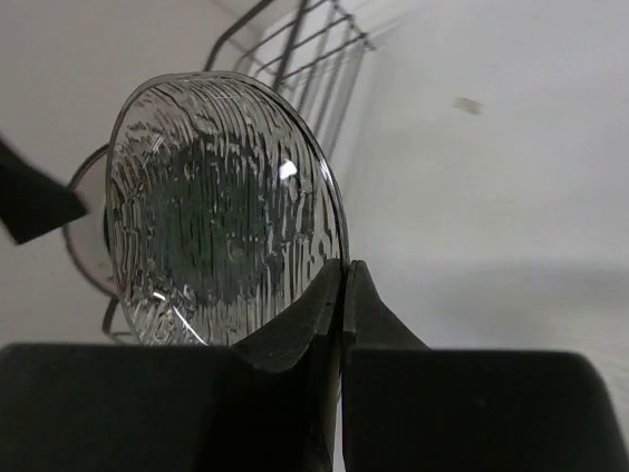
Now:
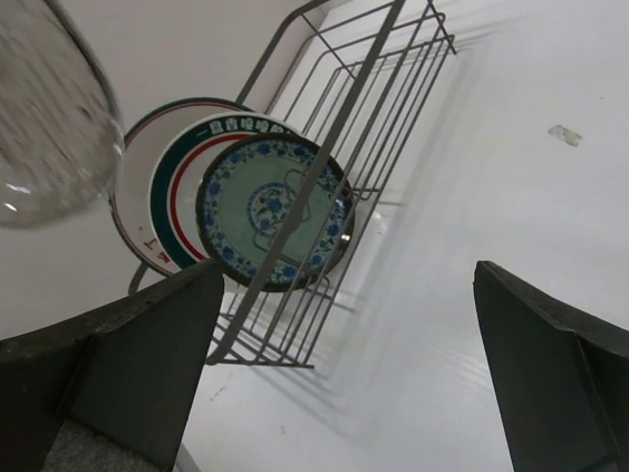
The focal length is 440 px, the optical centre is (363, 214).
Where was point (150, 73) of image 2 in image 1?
[97, 118]
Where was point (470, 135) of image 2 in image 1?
[392, 122]
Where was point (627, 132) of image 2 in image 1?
[517, 92]
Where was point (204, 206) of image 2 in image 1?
hidden
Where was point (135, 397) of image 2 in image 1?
on the gripper
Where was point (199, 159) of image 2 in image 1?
hidden
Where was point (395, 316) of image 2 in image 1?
hidden
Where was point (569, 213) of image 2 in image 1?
[478, 175]
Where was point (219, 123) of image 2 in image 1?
hidden
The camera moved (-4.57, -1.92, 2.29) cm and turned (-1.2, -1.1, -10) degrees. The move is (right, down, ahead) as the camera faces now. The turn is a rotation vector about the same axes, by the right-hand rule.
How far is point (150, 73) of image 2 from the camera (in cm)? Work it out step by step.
Same point in image 1: (97, 118)
Lens distortion: small
Corrected for the turn = (97, 118) rotated by (1.2, 1.1, 10) degrees = (128, 66)
Shift in x = 128 − 150 = -22 px
Pixels from centre = 128 − 363 = -235 px
Depth = (focal length × move right − pixels from centre × move ahead) ÷ shift = (440 × (-4.57) − (-235) × 2.29) ÷ (-22) = (-2010.8 − (-538.15)) ÷ (-22) = -1472.65 ÷ (-22) = 66.9 cm
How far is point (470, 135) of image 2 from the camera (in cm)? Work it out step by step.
Same point in image 1: (392, 122)
Lens distortion: small
Corrected for the turn = (392, 122) rotated by (1.2, 1.1, 10) degrees = (417, 119)
Shift in x = 417 − 470 = -53 px
Pixels from centre = 417 − 363 = 54 px
Depth = (focal length × move right − pixels from centre × move ahead) ÷ shift = (440 × (-4.57) − 54 × 2.29) ÷ (-53) = (-2010.8 − 123.66) ÷ (-53) = -2134.46 ÷ (-53) = 40.3 cm
